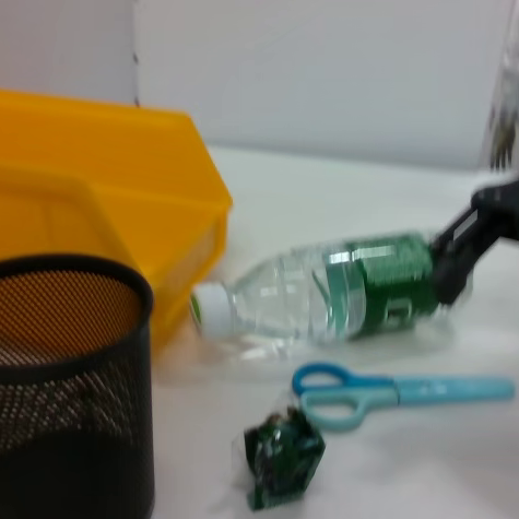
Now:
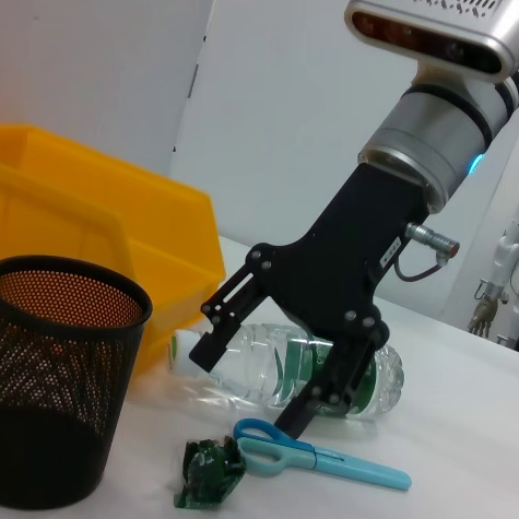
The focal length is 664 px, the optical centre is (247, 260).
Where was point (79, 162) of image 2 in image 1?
[22, 115]
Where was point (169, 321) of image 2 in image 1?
[182, 278]
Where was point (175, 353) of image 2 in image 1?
[199, 316]
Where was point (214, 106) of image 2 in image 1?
[164, 1]
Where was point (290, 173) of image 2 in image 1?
[270, 55]
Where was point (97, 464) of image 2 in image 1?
[144, 492]
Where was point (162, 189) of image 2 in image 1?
[128, 121]
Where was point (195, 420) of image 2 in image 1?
[244, 384]
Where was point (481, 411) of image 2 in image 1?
out of view
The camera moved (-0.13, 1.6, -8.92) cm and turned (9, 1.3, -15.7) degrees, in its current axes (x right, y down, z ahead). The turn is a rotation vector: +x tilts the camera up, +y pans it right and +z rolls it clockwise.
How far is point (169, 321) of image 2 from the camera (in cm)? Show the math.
Match in image 1: (182, 278)
Lens distortion: small
Corrected for the turn = (182, 278) rotated by (-9, -1.3, 15.7) degrees = (149, 362)
Disparity in y = 362 - 321 = 41 px
Pixels from centre = 362 - 260 = 102 px
Depth = (focal length · move down - pixels from centre · move ahead) / disparity = (664 · 1.6 - 102 · (-8.92)) / 41 = (1062.4 - (-909.84)) / 41 = 1972.24 / 41 = 48.1 cm
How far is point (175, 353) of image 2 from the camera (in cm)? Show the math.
Match in image 1: (199, 316)
Lens distortion: small
Corrected for the turn = (199, 316) rotated by (-9, -1.3, 15.7) degrees = (154, 404)
Disparity in y = 404 - 353 = 51 px
Pixels from centre = 404 - 260 = 144 px
Depth = (focal length · move down - pixels from centre · move ahead) / disparity = (664 · 1.6 - 144 · (-8.92)) / 51 = (1062.4 - (-1284.48)) / 51 = 2346.88 / 51 = 46.0 cm
